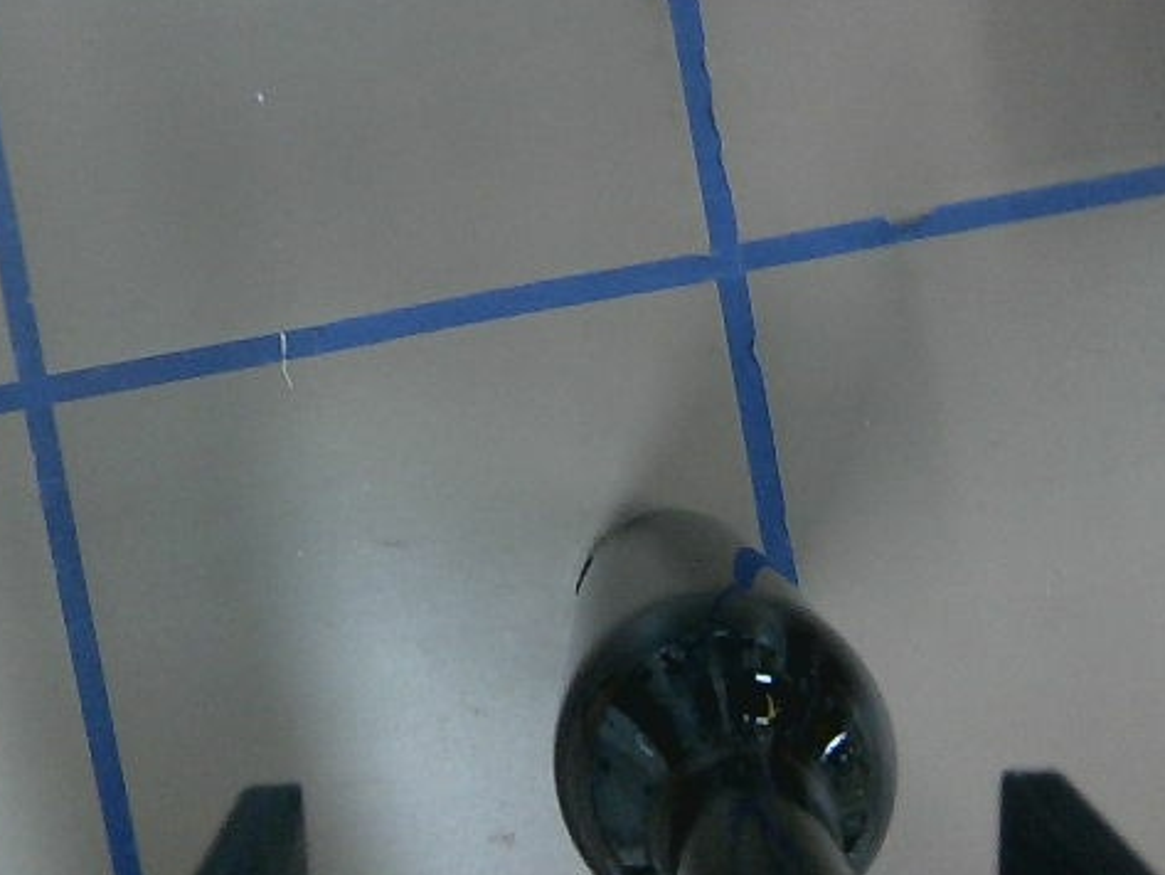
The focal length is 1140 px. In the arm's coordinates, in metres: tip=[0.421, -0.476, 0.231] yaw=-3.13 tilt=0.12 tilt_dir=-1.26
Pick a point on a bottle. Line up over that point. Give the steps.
Bottle: pixel (720, 738)
Where the gripper would land: (633, 679)
Gap right in the picture ≈ 0.016 m
Gap up in the picture ≈ -0.007 m
Picture right, in the arm's axes = (cos(yaw), sin(yaw)) = (cos(-3.13), sin(-3.13)) = (-1.000, -0.012)
Picture up, in the arm's axes = (-sin(yaw), cos(yaw)) = (0.012, -1.000)
Move = gap right × picture right + gap up × picture up = 0.016 × (-1.000, -0.012) + (-0.007) × (0.012, -1.000) = (-0.016, 0.007) m
New position = tip + move = (0.421, -0.476) + (-0.016, 0.007) = (0.405, -0.469) m
Length of the move = √((-0.016)² + 0.007²) = 0.017 m
Lined up before moving (within 0.02 m)? 0.017 < 0.02, so yes
